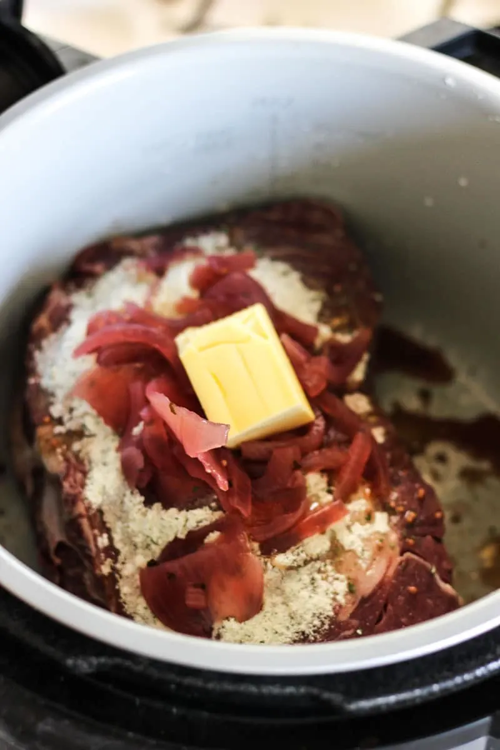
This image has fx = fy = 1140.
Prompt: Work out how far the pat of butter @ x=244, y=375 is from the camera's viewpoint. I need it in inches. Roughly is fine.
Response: Around 17 inches.

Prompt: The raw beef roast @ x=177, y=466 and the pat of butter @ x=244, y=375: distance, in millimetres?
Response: Somewhere around 42 millimetres.

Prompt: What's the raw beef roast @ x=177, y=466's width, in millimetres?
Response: Probably around 157 millimetres.

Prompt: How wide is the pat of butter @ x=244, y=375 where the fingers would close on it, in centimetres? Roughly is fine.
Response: Roughly 4 centimetres.

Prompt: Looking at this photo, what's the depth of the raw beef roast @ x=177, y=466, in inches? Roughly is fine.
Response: About 17 inches from the camera.

